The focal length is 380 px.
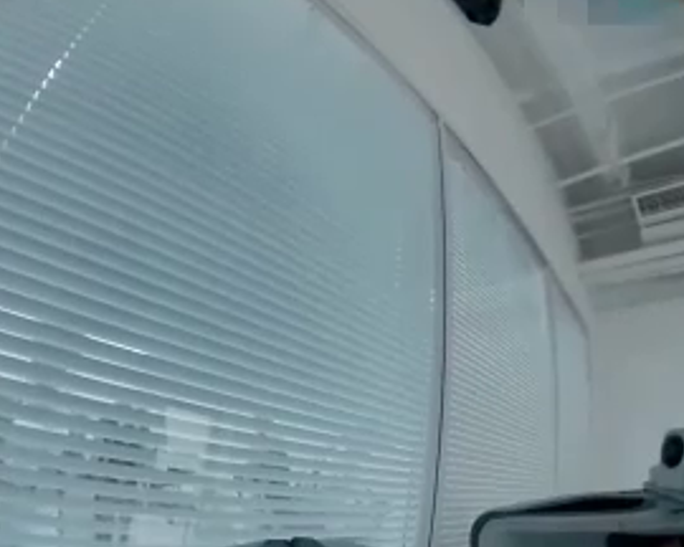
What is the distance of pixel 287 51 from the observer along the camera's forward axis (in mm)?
848

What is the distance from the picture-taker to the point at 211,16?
0.71 meters

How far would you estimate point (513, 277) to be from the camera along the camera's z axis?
4.983 ft

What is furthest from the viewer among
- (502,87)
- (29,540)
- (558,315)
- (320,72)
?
(502,87)

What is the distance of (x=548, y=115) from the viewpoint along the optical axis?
2.65m

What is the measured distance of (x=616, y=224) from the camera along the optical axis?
10.055ft

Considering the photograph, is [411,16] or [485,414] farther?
[411,16]

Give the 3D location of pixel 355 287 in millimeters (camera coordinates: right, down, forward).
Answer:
(28, 27, 766)

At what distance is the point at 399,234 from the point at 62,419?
794mm

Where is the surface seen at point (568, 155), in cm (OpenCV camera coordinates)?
(179.4, -99.1, 291.3)

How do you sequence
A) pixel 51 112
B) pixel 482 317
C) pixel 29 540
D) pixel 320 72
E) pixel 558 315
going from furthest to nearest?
pixel 558 315 → pixel 482 317 → pixel 320 72 → pixel 51 112 → pixel 29 540

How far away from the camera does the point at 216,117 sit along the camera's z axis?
637 millimetres

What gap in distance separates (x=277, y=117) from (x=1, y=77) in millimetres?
481

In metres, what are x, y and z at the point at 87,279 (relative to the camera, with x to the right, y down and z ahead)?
(-0.306, -0.004, 0.408)

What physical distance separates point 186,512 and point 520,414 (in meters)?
1.24

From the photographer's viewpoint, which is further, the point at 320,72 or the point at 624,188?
the point at 624,188

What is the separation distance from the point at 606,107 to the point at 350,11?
7.054 ft

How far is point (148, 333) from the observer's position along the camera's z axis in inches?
17.48

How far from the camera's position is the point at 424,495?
74.8 cm

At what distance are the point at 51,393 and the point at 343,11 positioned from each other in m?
1.25

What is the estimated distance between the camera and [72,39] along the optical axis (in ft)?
1.57

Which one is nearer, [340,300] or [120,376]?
[120,376]

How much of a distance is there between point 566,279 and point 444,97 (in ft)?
4.99
